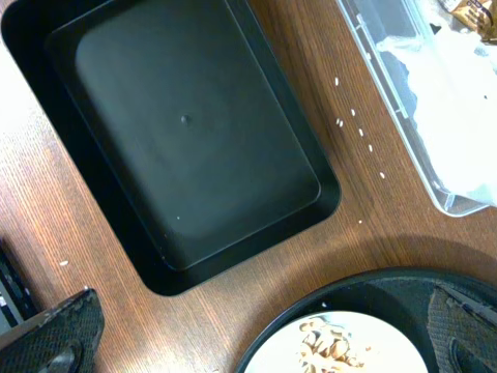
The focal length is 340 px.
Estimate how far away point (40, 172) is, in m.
0.314
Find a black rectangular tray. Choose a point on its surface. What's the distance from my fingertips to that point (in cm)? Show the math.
Where the fingertips would meet: pixel (264, 307), depth ≈ 9.5 cm
Black rectangular tray: pixel (153, 74), depth ≈ 30.8 cm
Forward = object depth − fingertip depth = 30.8 − 9.5 = 21.3 cm
Right of the fingertips ≈ -10.4 cm
Down from the fingertips ≈ -13.9 cm
Straight-line distance = √(forward² + right² + down²) = √(21.3² + (-10.4)² + (-13.9)²) = 27.5 cm
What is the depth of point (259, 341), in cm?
32.3
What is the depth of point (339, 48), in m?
0.313
